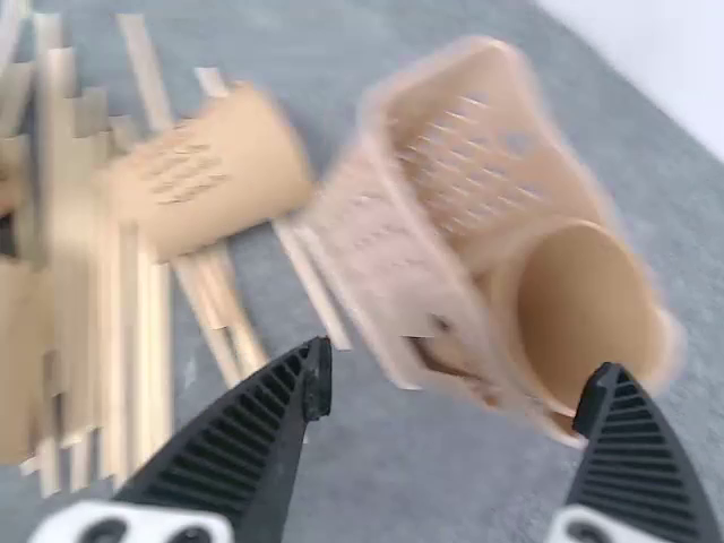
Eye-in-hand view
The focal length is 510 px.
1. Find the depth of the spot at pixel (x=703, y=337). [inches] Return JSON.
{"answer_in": 16.9}
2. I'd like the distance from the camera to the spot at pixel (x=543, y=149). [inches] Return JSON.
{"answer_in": 8.9}
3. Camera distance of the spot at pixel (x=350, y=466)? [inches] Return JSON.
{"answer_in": 12.8}
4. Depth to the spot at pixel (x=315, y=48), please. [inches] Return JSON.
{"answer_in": 13.9}
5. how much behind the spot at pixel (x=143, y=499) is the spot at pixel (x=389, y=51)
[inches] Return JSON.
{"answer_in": 11.5}
